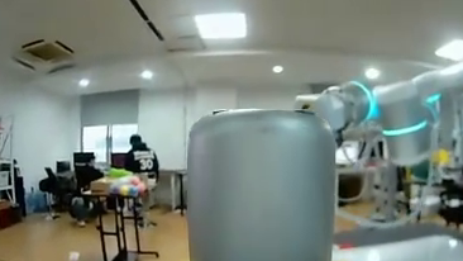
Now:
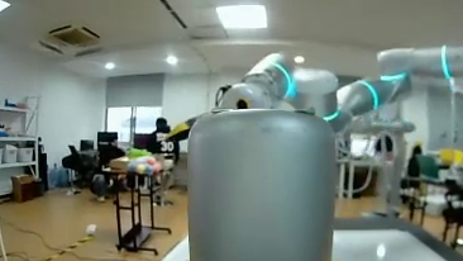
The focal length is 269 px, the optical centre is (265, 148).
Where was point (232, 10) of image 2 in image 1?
[211, 19]
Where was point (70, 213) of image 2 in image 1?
[50, 240]
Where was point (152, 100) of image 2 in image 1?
[128, 118]
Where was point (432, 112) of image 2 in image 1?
hidden
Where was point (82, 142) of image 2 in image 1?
[58, 164]
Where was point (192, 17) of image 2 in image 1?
[170, 27]
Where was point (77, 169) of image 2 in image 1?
[55, 192]
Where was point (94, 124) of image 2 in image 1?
[69, 145]
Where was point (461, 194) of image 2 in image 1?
[459, 193]
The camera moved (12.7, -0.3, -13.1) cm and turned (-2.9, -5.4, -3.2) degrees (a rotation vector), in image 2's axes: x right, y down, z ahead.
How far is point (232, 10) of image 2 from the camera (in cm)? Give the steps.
Same point in image 1: (211, 19)
Lens distortion: too large to triangulate
Depth by eye ≈ 296.7 cm
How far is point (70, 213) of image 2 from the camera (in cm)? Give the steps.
Same point in image 1: (50, 240)
Lens distortion: too large to triangulate
Depth by eye ≈ 274.3 cm
